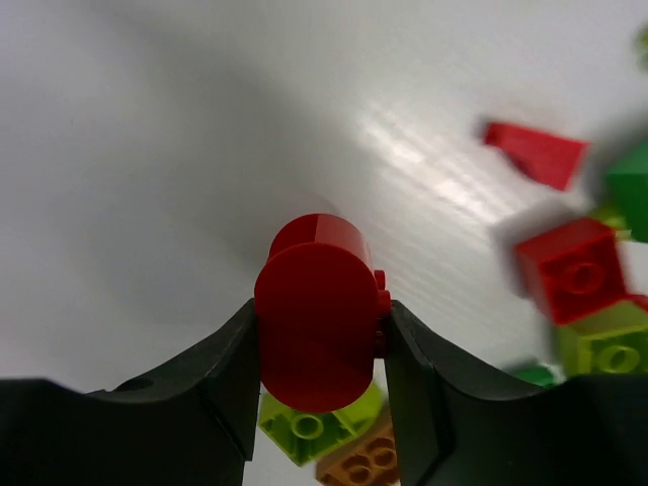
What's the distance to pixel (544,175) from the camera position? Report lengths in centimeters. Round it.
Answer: 15 centimeters
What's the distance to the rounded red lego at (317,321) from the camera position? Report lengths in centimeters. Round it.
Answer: 12 centimeters
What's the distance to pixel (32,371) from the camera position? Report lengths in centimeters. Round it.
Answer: 18 centimeters
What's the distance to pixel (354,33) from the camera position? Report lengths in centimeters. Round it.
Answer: 14 centimeters
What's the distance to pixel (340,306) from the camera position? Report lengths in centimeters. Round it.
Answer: 12 centimeters
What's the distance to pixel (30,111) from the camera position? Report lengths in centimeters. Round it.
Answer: 15 centimeters
